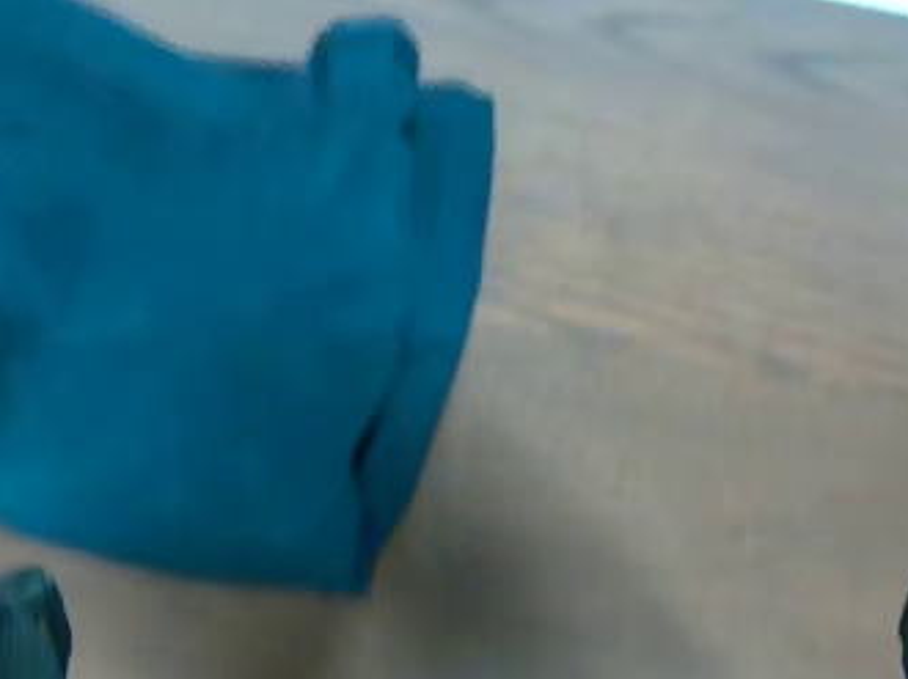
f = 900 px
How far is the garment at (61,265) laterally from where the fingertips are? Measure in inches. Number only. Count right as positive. -6.2
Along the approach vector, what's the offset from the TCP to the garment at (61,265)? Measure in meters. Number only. 0.231
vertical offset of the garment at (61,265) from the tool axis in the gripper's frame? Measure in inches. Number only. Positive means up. -2.5
